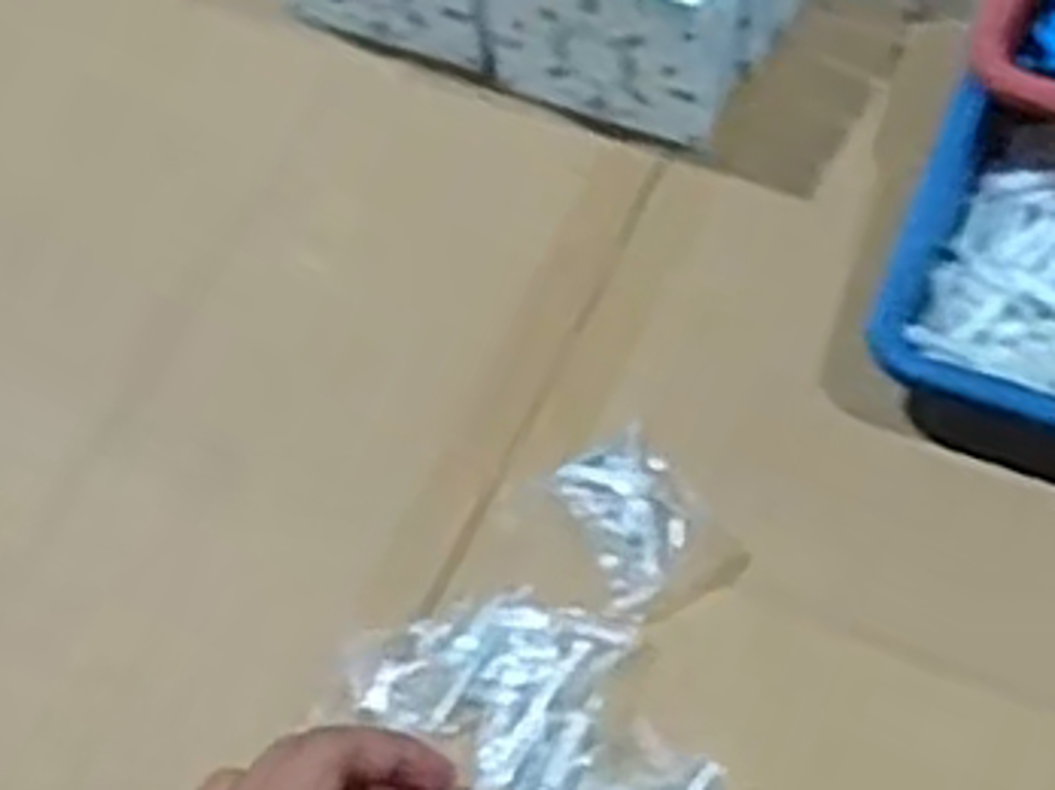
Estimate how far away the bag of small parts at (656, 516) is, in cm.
60.8
